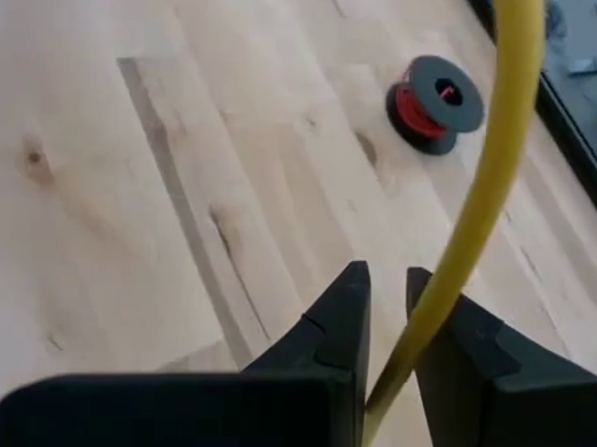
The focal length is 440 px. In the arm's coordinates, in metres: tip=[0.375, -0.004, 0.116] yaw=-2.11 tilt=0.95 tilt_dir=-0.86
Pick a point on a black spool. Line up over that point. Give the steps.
Black spool: pixel (434, 105)
Going straight down, the gripper lands at: (265, 365)
Offset right in the picture ≈ 0.093 m
Offset up in the picture ≈ 0.174 m
Picture right, in the arm's axes = (cos(yaw), sin(yaw)) = (cos(-2.11), sin(-2.11)) = (-0.513, -0.858)
Picture up, in the arm's axes = (-sin(yaw), cos(yaw)) = (0.858, -0.513)
Move = offset right * picture right + offset up * picture up = 0.093 * (-0.513, -0.858) + 0.174 * (0.858, -0.513) = (0.102, -0.169) m
Target = tip + move = (0.375, -0.004) + (0.102, -0.169) = (0.477, -0.173) m
Distance to move = sqrt(0.102^2 + (-0.169)^2) = 0.197 m
Lined up to begin with (within 0.02 m)? 0.197 >= 0.02, so no
